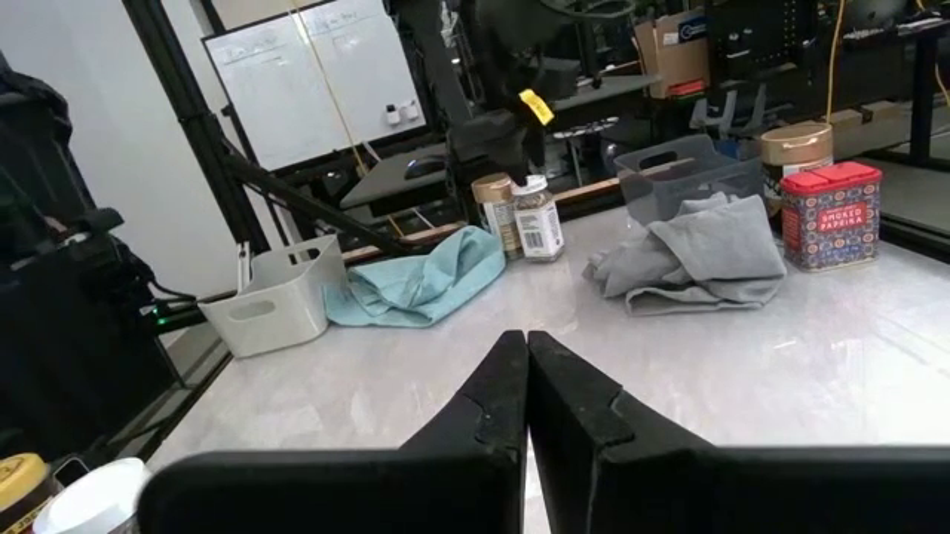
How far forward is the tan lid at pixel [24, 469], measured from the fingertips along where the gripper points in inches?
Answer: About 4.4 inches
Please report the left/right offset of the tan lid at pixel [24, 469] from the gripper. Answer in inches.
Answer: 10.3 inches to the left
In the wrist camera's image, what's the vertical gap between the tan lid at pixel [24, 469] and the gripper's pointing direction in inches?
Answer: 5.5 inches down
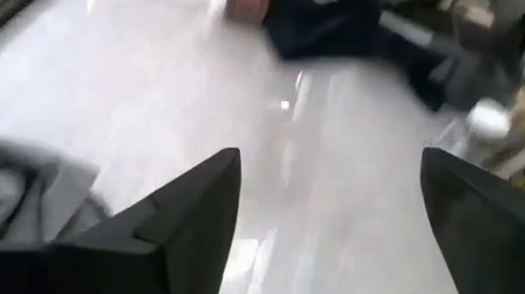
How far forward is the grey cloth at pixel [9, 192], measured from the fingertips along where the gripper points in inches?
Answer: About 5.5 inches
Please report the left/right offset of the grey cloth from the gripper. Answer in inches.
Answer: 8.6 inches to the left
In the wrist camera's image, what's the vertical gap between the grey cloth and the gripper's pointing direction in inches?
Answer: 4.0 inches down
